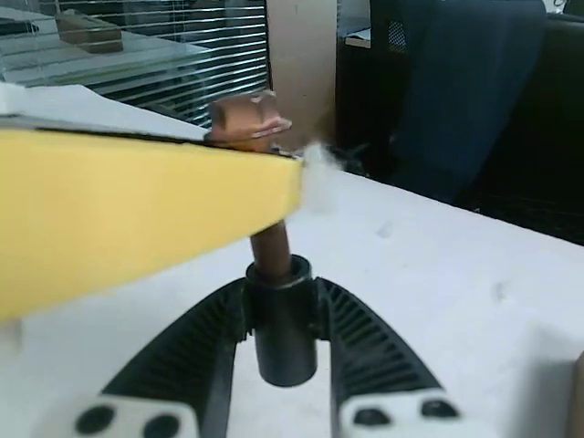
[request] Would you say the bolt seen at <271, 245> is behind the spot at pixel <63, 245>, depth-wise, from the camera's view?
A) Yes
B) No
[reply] A)
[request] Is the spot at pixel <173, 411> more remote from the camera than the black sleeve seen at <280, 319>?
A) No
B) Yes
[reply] A)
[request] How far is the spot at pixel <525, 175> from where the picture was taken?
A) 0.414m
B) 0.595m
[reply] B)
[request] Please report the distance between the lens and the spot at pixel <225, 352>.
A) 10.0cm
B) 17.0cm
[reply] A)
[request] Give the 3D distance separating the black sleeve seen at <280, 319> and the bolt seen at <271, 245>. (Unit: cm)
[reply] 2.3cm.
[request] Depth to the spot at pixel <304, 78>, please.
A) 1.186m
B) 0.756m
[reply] A)
